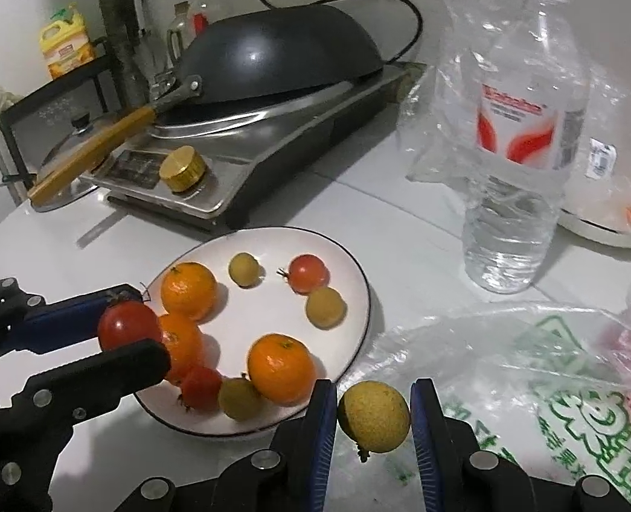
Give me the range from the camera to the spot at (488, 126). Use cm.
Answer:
19.5 centimeters.
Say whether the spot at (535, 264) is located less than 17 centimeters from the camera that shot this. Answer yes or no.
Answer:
No.
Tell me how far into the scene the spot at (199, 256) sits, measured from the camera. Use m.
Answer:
0.302 meters.
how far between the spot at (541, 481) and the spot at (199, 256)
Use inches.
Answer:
11.3 inches.
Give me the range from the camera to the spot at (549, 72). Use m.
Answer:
0.151 meters.
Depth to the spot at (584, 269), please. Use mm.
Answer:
257 millimeters.
